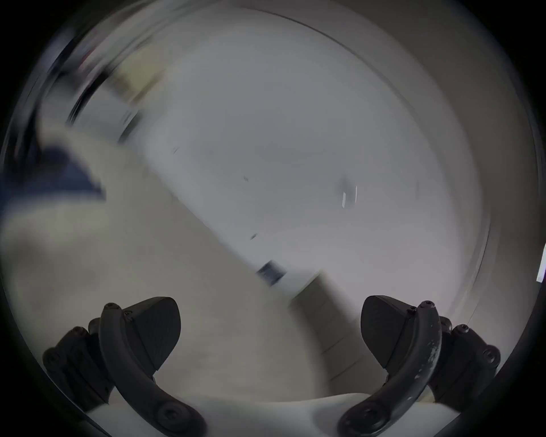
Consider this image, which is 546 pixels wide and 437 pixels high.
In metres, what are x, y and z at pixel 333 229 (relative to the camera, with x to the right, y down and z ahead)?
(0.516, 0.087, 1.320)

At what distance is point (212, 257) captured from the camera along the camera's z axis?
2.881 ft

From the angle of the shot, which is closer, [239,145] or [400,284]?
[239,145]

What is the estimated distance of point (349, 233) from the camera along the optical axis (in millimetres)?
1346

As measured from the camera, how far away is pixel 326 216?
1.304 m

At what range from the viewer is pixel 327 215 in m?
1.304

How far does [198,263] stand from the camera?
2.241 feet

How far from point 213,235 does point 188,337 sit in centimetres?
91.5

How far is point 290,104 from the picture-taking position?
1.190m

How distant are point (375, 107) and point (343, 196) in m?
1.169

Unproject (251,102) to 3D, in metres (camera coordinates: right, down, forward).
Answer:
(-0.183, -0.999, 1.152)

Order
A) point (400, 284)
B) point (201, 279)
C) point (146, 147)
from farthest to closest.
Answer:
point (400, 284) → point (146, 147) → point (201, 279)

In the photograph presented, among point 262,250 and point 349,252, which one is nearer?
point 262,250

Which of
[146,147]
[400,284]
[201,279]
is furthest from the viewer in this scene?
[400,284]

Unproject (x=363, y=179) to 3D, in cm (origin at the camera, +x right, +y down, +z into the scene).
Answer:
(83.9, -36.6, 132.7)

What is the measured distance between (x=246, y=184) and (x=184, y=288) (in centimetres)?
89.6

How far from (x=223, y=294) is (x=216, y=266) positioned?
0.672 ft

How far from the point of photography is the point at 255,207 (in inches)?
48.09

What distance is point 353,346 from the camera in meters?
0.495

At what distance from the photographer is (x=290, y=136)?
121.7cm

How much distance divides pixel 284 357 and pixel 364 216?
1308 mm

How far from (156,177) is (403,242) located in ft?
8.119

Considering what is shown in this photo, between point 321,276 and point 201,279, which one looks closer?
point 201,279
